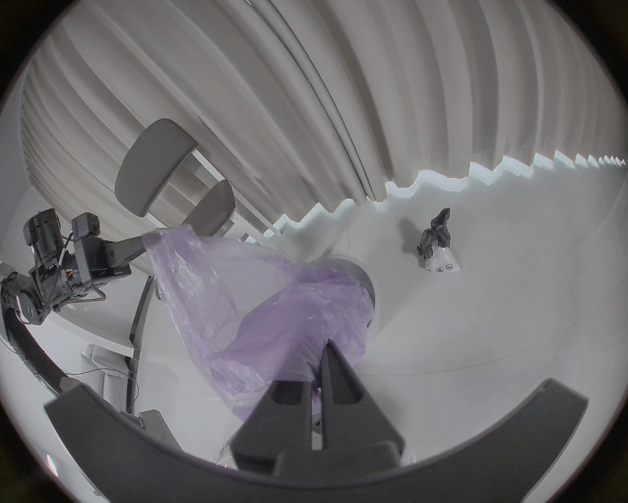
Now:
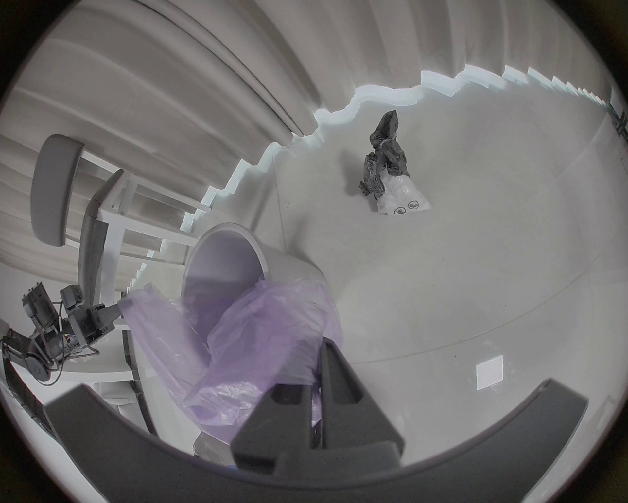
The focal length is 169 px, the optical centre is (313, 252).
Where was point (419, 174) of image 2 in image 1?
[455, 246]
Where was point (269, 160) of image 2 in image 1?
[341, 211]
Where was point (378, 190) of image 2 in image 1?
[428, 253]
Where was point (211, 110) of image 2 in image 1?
[314, 163]
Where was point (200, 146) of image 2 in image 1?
[292, 184]
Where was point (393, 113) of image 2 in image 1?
[448, 210]
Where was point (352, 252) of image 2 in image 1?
[402, 293]
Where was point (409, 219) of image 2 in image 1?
[445, 276]
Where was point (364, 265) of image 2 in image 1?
[409, 303]
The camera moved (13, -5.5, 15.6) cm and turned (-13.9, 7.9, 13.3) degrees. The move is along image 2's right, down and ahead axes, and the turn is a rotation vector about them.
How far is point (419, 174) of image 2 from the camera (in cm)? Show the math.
In image 1: (455, 246)
Lens distortion: too large to triangulate
Estimated depth ≈ 34.1 cm
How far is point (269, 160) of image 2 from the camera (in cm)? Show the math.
In image 1: (341, 211)
Lens distortion: too large to triangulate
Estimated depth ≈ 59.8 cm
